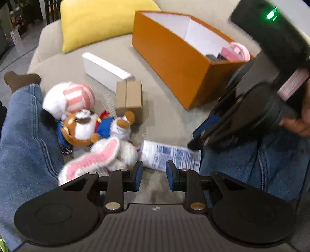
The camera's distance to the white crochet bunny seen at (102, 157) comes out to 0.156 m.
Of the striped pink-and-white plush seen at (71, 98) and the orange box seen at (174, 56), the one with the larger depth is the orange box.
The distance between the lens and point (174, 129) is 0.263 m.
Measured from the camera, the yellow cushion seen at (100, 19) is 0.384 m away.
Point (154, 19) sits 0.339 m from the camera.
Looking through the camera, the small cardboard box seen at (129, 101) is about 0.215 m away.
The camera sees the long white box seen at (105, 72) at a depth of 0.263 m.
